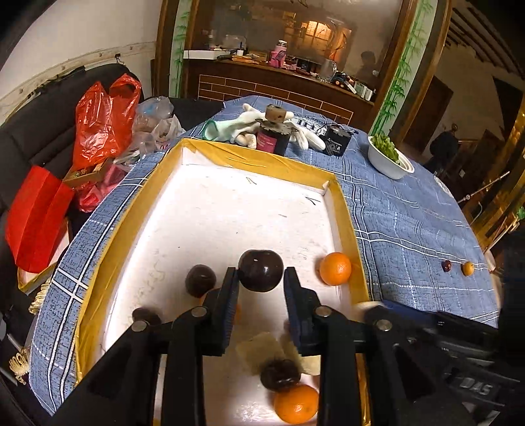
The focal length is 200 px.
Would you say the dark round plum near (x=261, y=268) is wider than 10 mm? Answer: Yes.
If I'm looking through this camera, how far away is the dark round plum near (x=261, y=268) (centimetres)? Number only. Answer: 11.5
